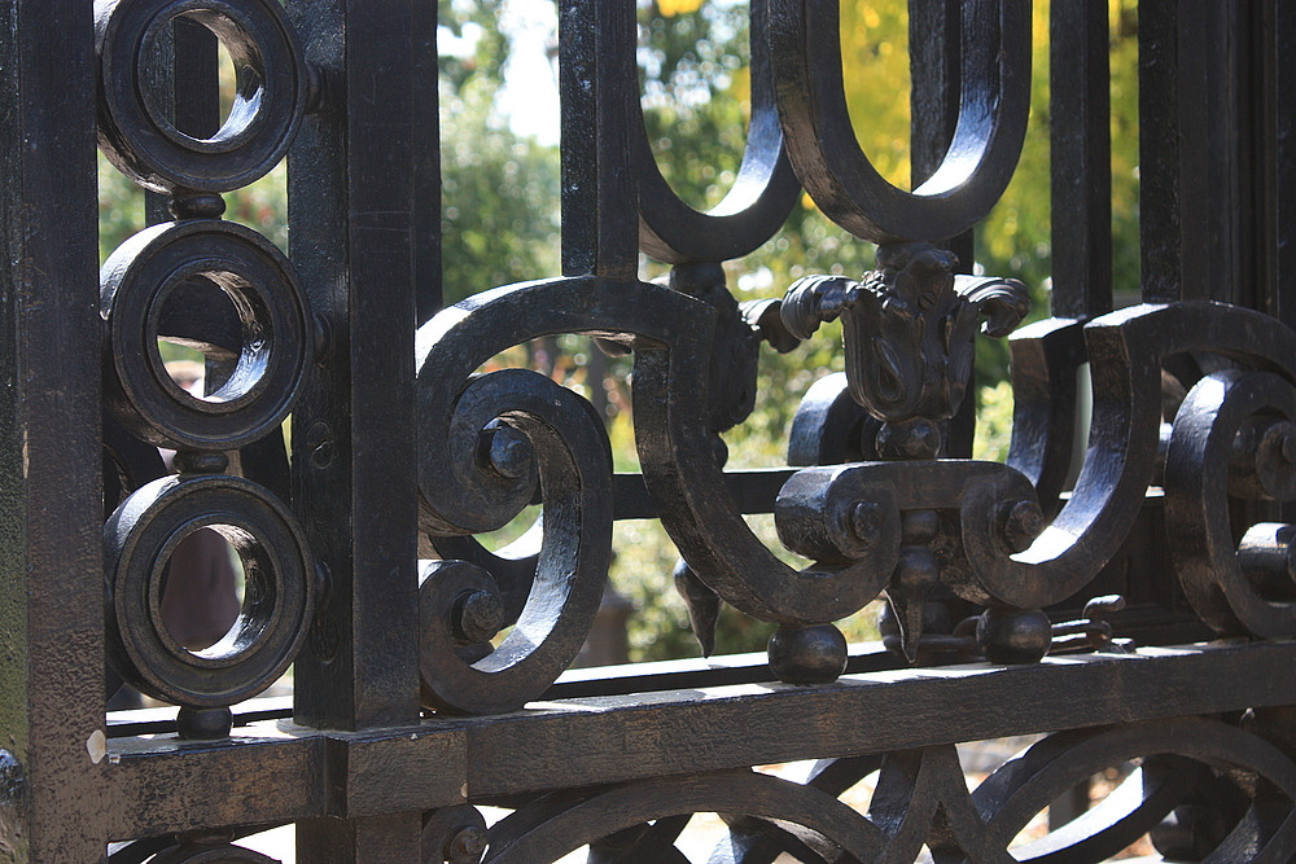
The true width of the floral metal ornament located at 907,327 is fifteen centimetres.
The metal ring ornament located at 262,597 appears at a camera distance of one hundred fourteen centimetres.
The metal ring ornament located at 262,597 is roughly twelve centimetres across.
